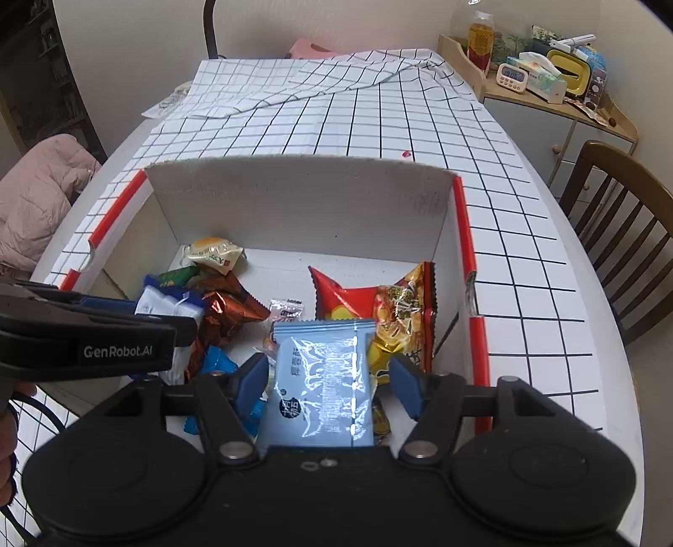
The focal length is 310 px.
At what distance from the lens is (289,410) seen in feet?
0.493

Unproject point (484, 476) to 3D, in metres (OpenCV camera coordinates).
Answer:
(0.029, 0.035, 0.045)

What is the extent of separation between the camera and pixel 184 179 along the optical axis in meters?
0.252

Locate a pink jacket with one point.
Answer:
[38,194]

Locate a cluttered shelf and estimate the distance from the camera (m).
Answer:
(543, 80), 0.512 m

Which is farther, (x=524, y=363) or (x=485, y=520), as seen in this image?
(x=524, y=363)

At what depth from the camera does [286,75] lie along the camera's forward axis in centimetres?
62.1

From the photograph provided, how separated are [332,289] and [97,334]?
144 mm

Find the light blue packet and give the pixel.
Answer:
[326, 379]

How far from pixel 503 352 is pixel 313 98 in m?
0.564

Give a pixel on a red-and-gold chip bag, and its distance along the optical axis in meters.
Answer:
[379, 303], 0.203 meters

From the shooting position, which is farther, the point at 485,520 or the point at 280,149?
the point at 280,149

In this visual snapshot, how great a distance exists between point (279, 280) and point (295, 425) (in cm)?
16.7

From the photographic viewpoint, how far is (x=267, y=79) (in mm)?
619

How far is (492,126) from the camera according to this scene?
18.72 inches

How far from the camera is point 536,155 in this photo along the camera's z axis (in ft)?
2.108

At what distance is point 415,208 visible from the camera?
24.4cm

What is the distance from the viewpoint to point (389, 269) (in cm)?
29.4

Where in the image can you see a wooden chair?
(618,219)

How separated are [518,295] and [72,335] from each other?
1.099ft

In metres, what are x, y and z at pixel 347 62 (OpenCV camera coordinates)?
(0.041, -0.540, 0.618)

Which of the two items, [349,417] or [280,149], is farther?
[280,149]
